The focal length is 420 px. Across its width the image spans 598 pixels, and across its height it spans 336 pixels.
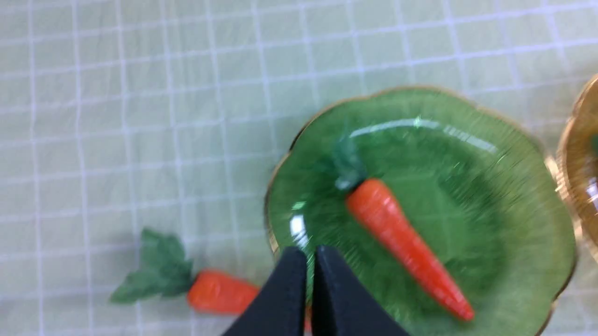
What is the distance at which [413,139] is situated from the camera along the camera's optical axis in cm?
37.7

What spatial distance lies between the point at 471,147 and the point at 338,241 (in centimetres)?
14.4

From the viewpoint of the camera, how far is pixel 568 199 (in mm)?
341

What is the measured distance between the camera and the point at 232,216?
15.50 inches

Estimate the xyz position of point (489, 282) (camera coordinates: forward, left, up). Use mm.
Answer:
(364, -162, -94)

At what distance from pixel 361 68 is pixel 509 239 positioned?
0.205m

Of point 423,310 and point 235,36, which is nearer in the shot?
point 423,310

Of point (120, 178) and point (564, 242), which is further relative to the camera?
point (120, 178)

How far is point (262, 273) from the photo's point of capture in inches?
15.09

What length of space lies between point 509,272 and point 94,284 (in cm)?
37.2

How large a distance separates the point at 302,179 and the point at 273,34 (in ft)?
0.524

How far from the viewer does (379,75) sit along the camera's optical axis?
1.341 ft

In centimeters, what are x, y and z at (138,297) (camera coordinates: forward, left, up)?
(38.7, 14.8, -11.4)

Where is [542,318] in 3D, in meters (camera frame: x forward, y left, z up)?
(0.328, -0.187, -0.113)

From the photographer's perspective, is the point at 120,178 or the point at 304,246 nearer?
the point at 304,246

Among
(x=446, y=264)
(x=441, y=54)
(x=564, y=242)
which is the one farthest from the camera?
(x=441, y=54)

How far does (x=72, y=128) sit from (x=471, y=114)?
37.7cm

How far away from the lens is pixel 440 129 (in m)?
0.369

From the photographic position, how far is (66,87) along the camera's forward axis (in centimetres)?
43.0

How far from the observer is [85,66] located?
43.3cm

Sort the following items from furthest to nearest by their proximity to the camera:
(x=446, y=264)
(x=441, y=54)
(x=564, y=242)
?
(x=441, y=54) > (x=446, y=264) > (x=564, y=242)

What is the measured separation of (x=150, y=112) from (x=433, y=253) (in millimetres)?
300

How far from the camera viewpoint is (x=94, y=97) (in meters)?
0.426
